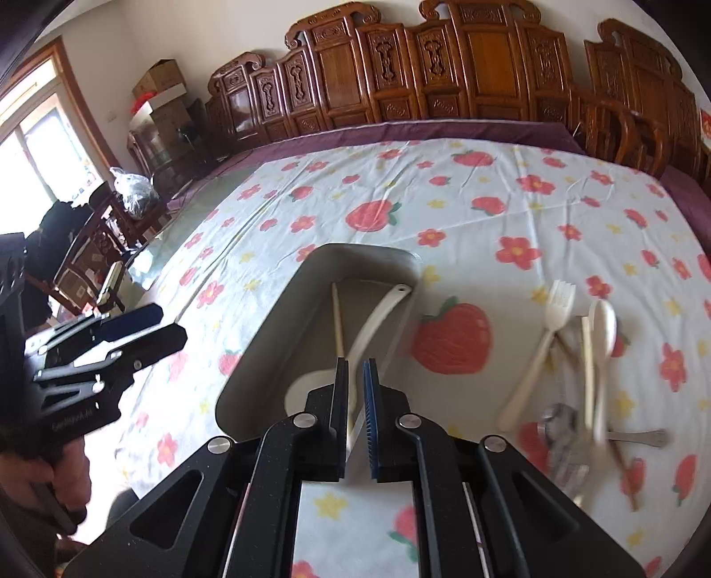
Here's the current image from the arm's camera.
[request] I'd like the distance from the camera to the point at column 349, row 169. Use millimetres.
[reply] Depth: 514 mm.
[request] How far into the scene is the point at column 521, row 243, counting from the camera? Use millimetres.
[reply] Approximately 279 mm.
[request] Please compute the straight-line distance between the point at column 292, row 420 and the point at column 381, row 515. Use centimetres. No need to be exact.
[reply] Best guess: 15 cm.
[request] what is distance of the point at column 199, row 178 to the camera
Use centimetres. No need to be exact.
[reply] 134 cm.
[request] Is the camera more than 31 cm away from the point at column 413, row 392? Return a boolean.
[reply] false
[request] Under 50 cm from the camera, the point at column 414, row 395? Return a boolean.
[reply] true
